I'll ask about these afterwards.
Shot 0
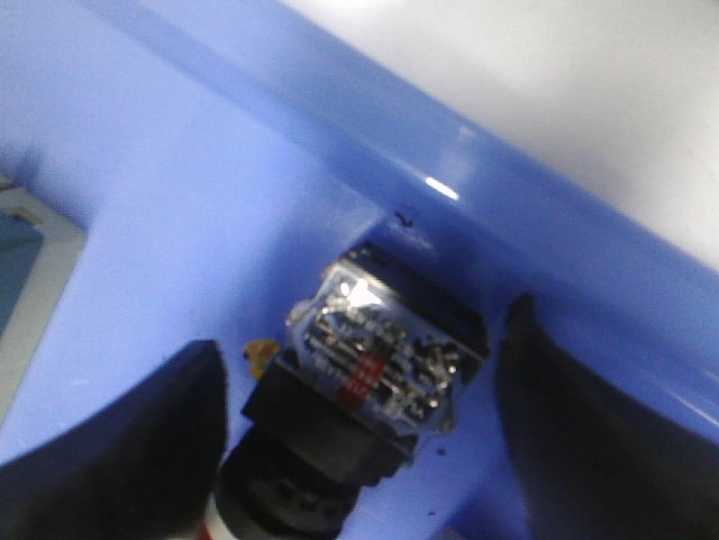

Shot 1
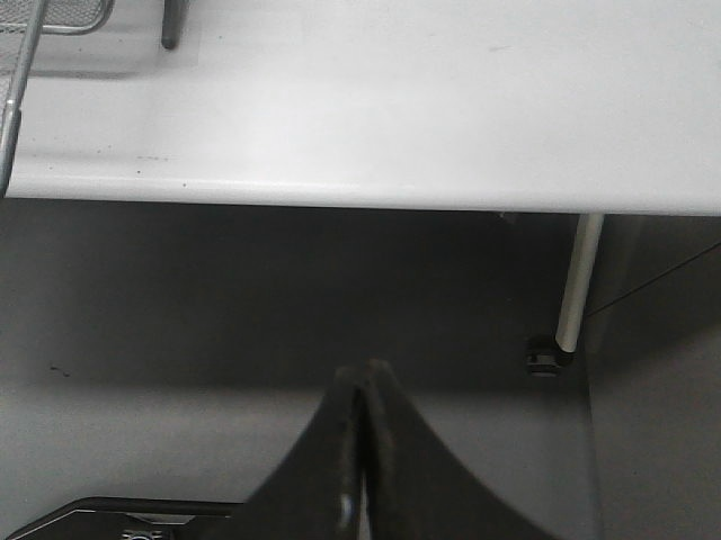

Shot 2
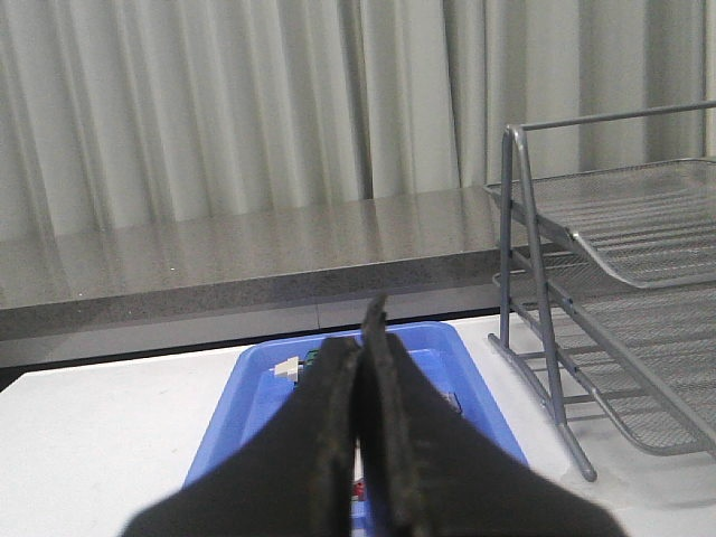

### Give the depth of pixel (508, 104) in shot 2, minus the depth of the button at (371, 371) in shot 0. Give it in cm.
120.3 centimeters.

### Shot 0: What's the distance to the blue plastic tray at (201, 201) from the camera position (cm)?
Approximately 14.1 centimeters.

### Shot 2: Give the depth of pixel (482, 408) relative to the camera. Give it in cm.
Approximately 48.2 centimeters.

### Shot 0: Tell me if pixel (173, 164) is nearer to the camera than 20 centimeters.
Yes.

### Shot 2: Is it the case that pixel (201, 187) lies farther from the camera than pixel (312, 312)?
Yes.

